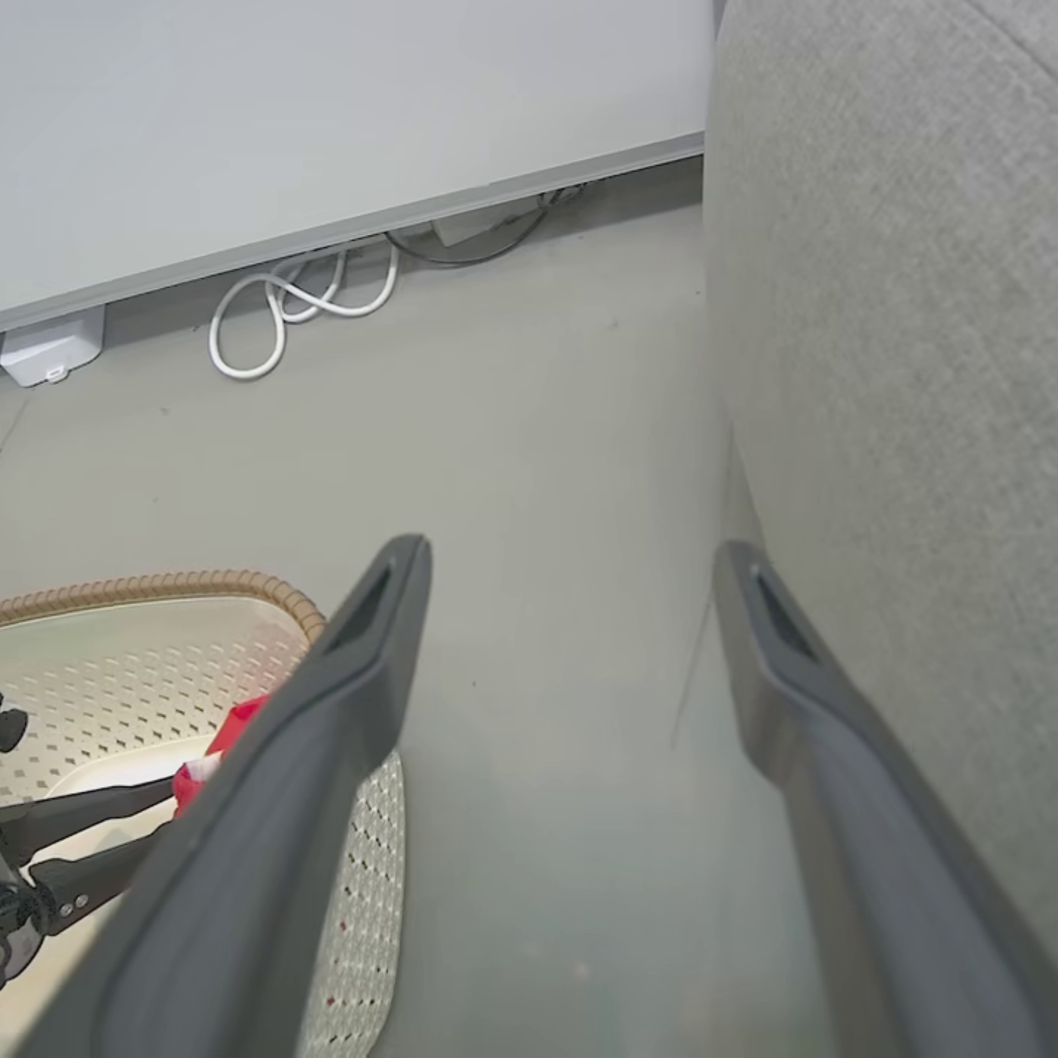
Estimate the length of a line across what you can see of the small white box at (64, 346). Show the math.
True span ~ 10.3 cm
Opposite edges: (0, 365), (103, 336)
Span in the image = sqrt((103 - 0)**2 + (365 - 336)**2) = 107 px
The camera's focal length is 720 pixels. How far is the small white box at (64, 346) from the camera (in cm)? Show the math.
Distance = focal length * true span / span in the image = 720 * 10.3 / 107 = 69.3 cm
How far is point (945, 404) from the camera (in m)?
0.14
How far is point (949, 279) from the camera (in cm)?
14.1
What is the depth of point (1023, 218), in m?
0.13
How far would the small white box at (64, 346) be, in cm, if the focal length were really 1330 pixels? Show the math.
Distance = focal length * true span / span in the image = 1330 * 10.3 / 107 = 128.0 cm
